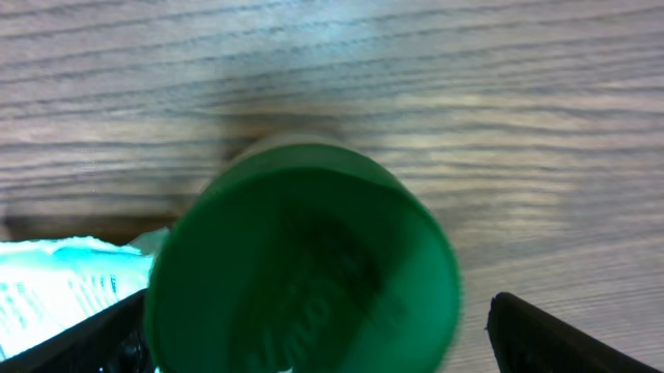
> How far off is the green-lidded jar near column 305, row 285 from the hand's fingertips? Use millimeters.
about 33 mm
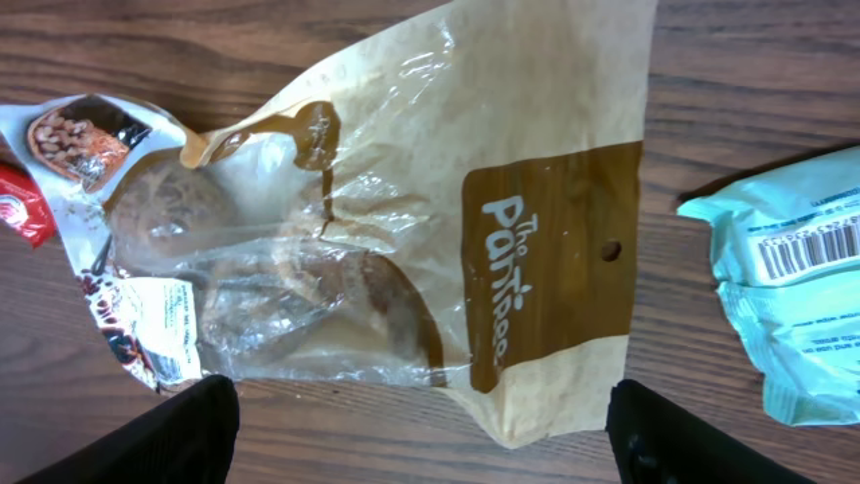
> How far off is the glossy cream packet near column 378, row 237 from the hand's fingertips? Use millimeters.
about 57 mm
